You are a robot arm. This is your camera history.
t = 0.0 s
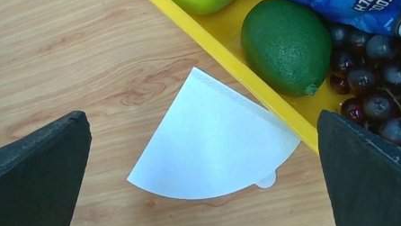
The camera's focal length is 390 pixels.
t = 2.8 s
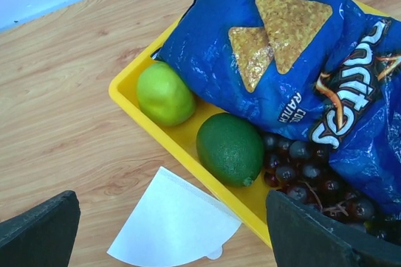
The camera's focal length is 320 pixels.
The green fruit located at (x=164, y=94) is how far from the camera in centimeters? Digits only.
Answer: 33.7
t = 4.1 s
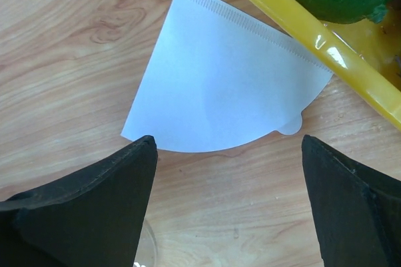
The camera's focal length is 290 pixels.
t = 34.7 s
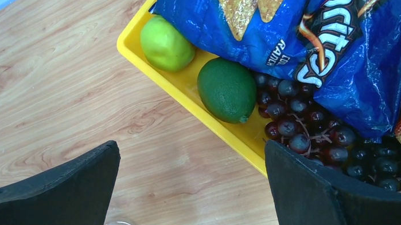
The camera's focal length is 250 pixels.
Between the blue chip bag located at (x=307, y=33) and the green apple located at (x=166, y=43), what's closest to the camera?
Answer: blue chip bag
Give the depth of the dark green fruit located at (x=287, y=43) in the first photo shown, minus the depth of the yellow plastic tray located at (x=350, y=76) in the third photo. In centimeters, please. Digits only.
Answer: 15.2
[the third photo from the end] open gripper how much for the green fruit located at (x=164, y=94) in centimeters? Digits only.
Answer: 7.1
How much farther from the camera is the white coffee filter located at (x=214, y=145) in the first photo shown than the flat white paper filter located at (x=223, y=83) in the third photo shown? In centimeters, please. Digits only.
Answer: 14.0
